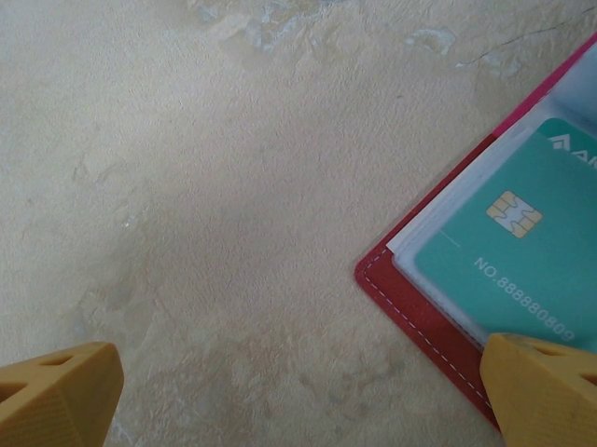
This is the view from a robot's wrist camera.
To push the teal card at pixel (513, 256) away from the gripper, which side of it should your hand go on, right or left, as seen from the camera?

left

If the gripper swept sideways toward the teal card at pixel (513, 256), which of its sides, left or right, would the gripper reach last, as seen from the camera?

right

